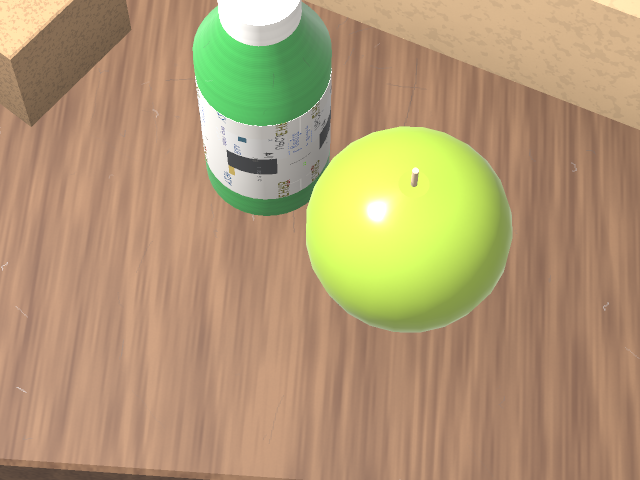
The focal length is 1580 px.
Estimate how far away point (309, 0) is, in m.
0.70
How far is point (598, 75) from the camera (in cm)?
65.6
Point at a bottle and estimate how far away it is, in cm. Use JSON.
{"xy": [264, 102], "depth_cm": 57.8}
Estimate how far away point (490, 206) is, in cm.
58.8
